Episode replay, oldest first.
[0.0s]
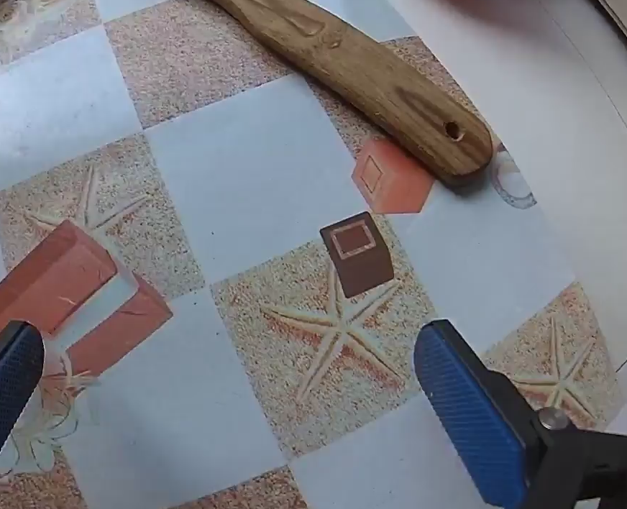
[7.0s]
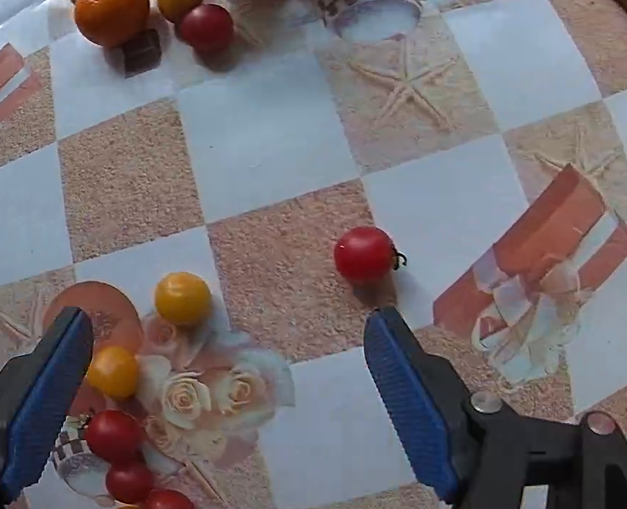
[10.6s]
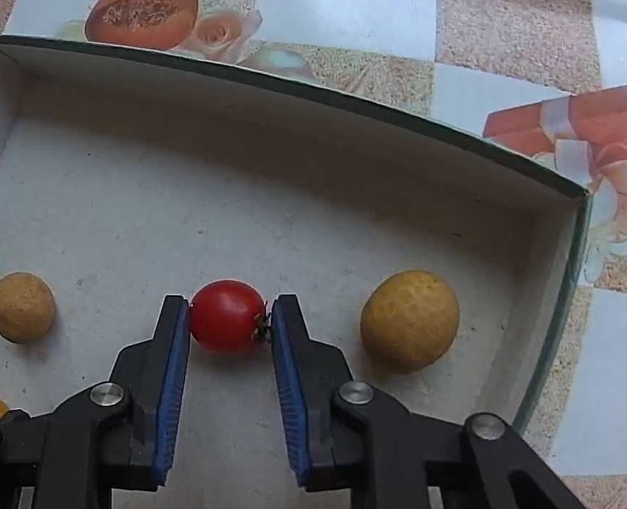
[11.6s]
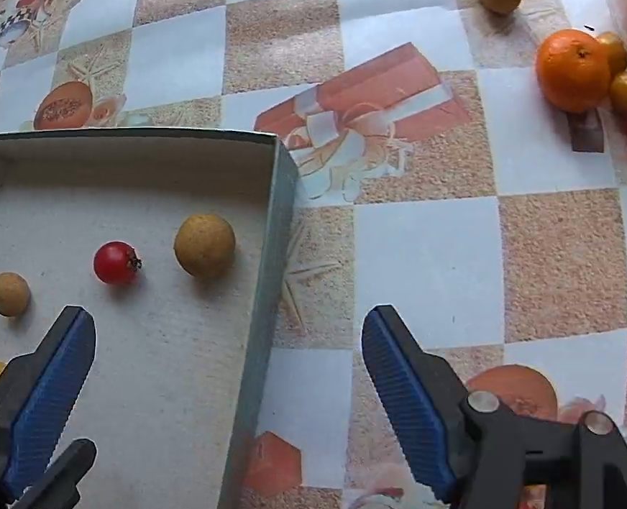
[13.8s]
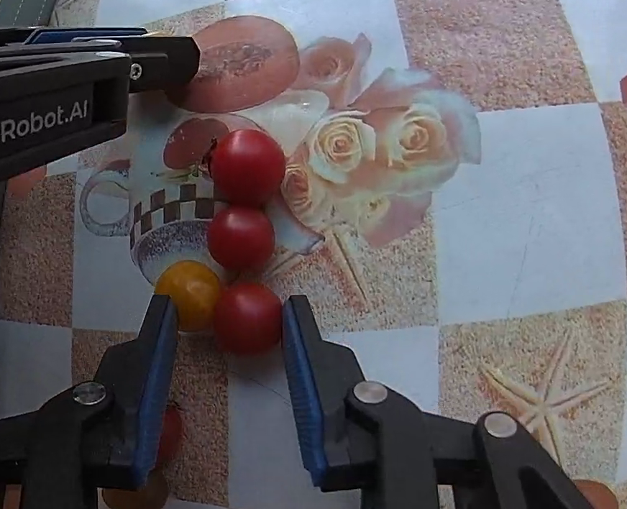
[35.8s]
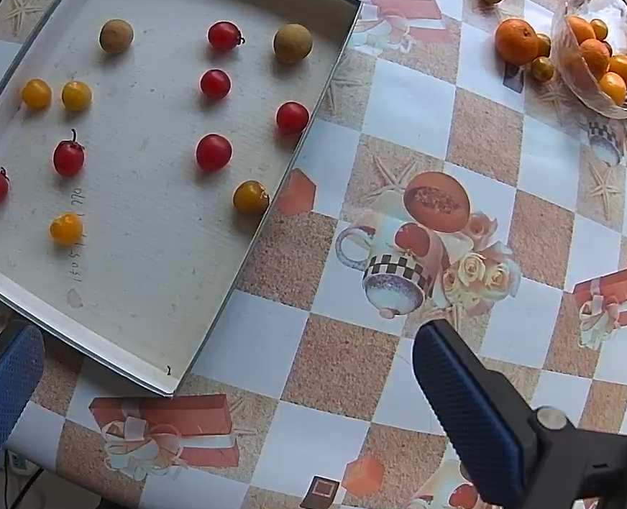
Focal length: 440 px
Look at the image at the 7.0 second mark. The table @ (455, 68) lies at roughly 178 millimeters from the camera.
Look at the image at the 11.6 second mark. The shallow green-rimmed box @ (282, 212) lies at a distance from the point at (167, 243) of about 65 millimeters.
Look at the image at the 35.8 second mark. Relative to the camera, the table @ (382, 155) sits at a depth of 302 millimeters.
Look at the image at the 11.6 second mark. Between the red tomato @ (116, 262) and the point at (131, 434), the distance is 87 millimeters.
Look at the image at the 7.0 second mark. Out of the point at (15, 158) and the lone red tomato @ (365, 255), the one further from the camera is the point at (15, 158).
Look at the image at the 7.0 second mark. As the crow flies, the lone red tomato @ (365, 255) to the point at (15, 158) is 180 millimeters.
